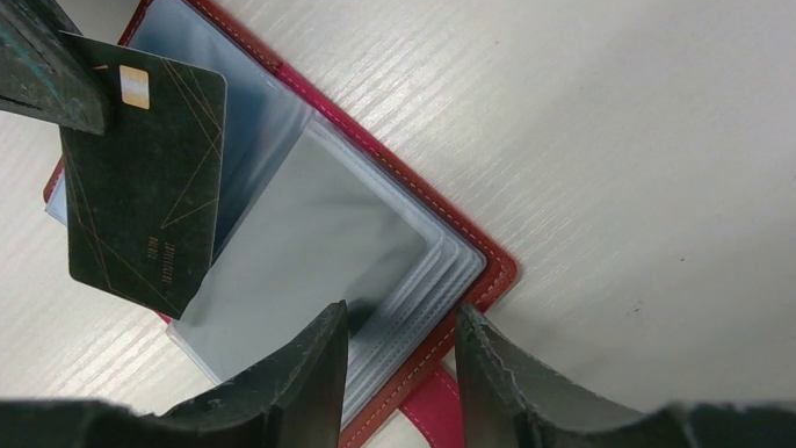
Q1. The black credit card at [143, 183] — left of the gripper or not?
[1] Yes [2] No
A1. 1

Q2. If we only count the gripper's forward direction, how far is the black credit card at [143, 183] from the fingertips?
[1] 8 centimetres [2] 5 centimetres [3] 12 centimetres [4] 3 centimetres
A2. 4

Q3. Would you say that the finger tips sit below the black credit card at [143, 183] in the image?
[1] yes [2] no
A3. 1

